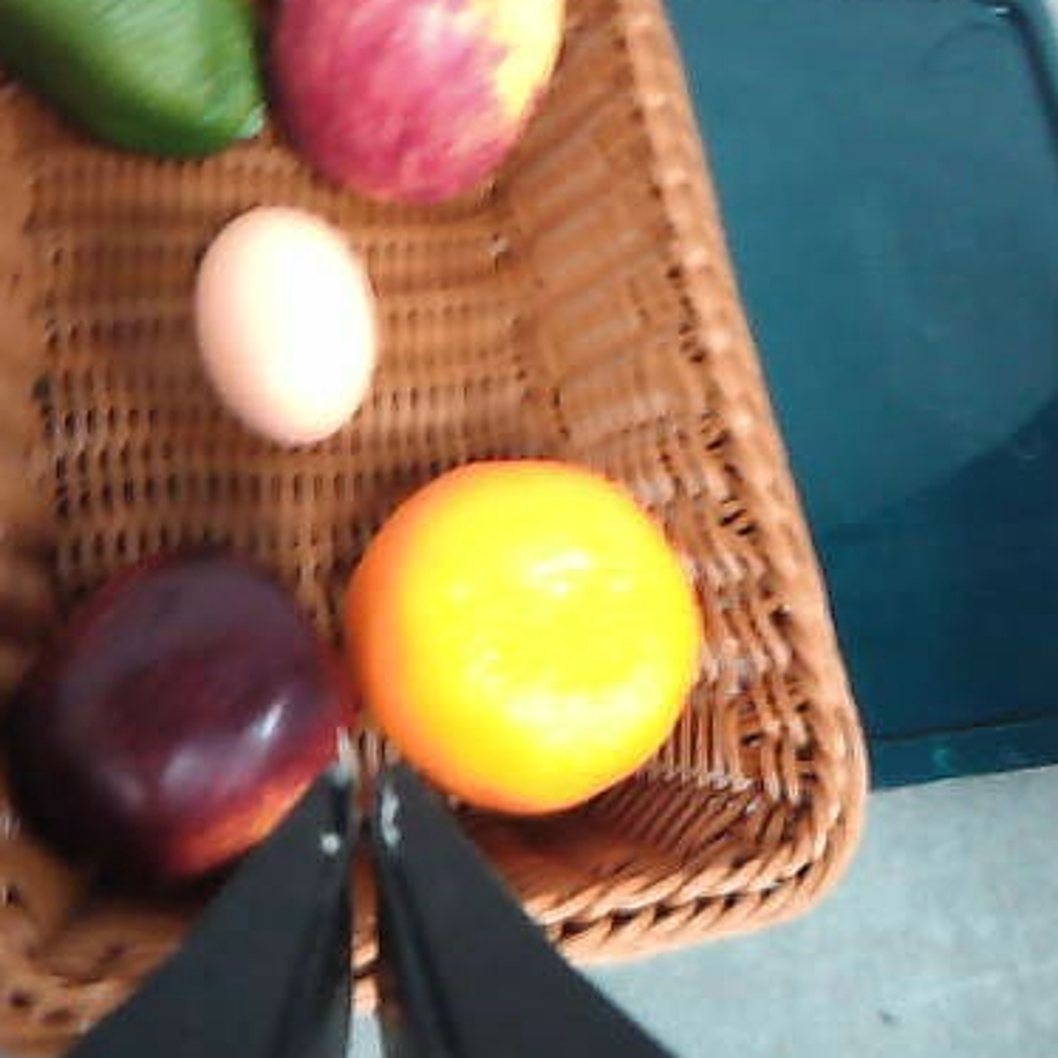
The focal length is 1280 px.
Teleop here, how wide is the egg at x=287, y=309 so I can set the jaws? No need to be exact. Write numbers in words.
four centimetres
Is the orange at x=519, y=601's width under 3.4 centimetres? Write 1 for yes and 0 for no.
0
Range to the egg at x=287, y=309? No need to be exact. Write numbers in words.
thirty centimetres
